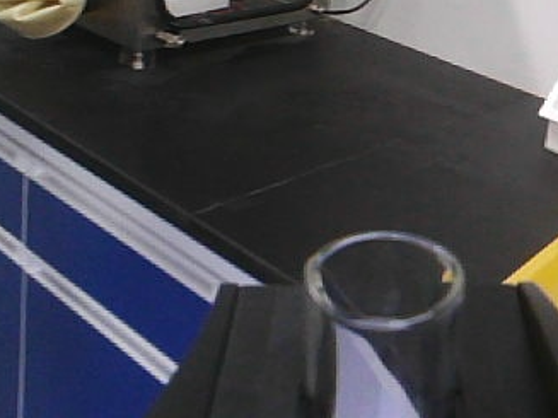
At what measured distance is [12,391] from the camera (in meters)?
1.35

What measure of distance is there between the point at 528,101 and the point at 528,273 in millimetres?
624

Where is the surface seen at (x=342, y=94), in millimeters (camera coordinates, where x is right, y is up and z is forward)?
(97, 177, 1292)

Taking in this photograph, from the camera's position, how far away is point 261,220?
3.019 feet

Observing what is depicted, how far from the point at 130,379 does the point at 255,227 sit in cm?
31.7

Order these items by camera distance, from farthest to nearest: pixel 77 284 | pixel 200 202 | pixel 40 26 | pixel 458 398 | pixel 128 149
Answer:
pixel 40 26, pixel 77 284, pixel 128 149, pixel 200 202, pixel 458 398

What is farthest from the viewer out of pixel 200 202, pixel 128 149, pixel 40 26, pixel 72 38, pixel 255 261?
pixel 72 38

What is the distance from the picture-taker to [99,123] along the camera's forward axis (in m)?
1.10

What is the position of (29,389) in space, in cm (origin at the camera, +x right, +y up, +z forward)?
(-35.5, -25.7, 130.7)

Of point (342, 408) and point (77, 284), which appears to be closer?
point (342, 408)

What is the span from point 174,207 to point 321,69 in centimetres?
53.9

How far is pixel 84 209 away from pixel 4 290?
28.1cm

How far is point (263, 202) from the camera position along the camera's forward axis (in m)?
0.96

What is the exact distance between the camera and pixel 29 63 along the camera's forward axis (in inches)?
49.50

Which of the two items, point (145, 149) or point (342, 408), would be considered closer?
point (342, 408)

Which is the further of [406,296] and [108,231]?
[108,231]

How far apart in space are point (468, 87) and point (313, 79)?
269 millimetres

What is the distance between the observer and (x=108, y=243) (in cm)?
106.2

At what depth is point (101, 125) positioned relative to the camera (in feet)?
3.59

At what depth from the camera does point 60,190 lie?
1108mm

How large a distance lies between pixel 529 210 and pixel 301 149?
0.30 meters

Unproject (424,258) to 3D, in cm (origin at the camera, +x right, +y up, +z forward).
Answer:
(1.9, -0.6, 10.9)

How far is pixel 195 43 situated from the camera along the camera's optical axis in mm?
1422
